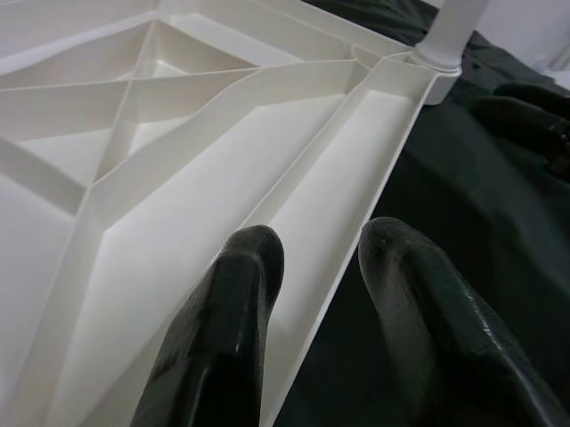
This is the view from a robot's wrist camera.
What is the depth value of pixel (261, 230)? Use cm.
Depth: 8.9 cm.
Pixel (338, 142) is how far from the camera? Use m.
Pixel (338, 142) sits about 0.235 m away.
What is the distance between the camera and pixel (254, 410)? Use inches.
Roughly 2.5 in from the viewpoint.
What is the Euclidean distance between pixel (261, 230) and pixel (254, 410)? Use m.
Roughly 0.040 m in a straight line.
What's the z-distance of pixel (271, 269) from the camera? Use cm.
It's 8.0 cm away.
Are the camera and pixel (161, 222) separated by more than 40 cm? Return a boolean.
false
